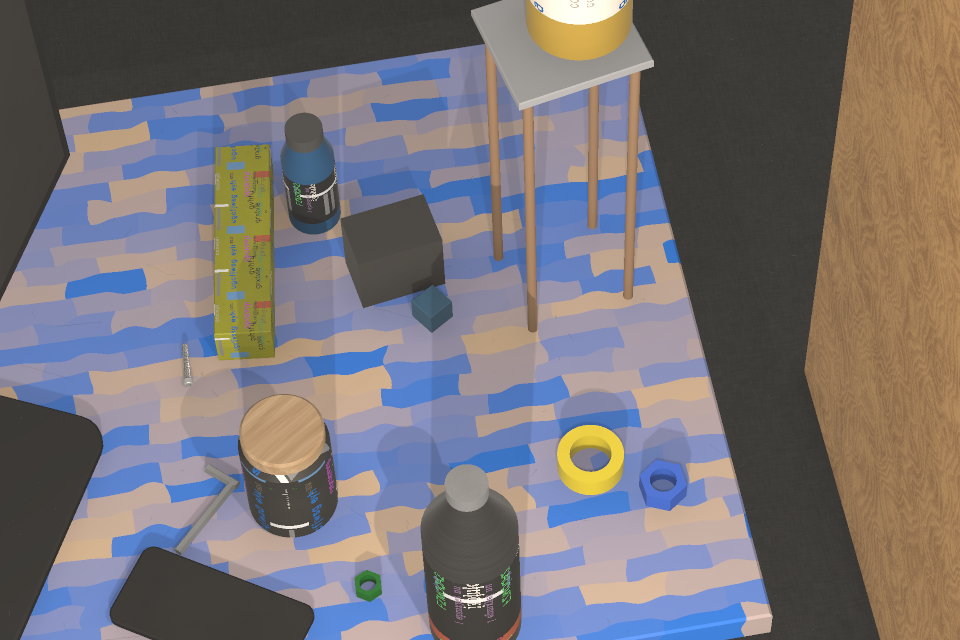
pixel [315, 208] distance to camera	2.2m
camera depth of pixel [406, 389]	2.2m
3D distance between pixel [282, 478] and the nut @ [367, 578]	0.1m
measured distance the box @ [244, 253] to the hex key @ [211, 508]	0.2m
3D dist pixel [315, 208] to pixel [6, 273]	0.3m
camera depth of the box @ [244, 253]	2.2m
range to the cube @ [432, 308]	2.2m
